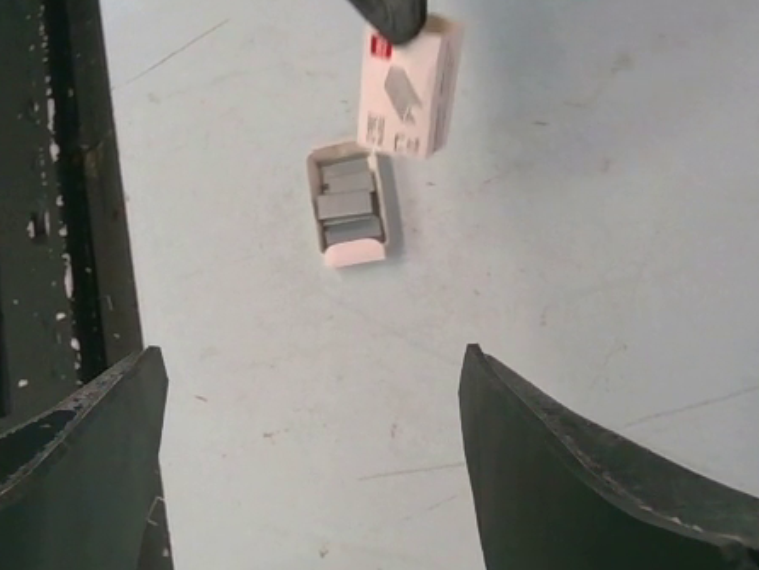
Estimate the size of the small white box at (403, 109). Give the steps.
Actual span ≈ 4.3 cm
Endpoints: (398, 155), (413, 39)
Apparent span = √((413 − 398)² + (155 − 39)²) = 117 px
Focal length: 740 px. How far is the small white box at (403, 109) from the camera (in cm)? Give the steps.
Distance = focal length × actual span / apparent span = 740 × 4.3 / 117 = 27.2 cm
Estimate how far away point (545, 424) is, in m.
0.10
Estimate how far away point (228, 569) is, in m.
0.34
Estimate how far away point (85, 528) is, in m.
0.10
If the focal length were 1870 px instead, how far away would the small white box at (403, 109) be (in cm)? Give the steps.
Distance = focal length × actual span / apparent span = 1870 × 4.3 / 117 = 68.7 cm
